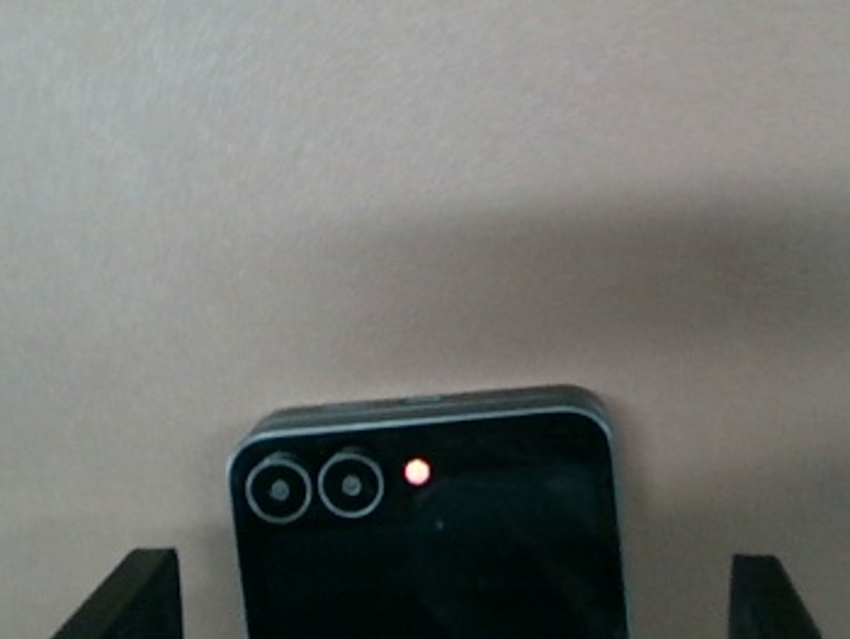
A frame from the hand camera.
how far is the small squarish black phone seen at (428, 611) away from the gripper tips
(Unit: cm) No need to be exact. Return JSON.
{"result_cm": 2}
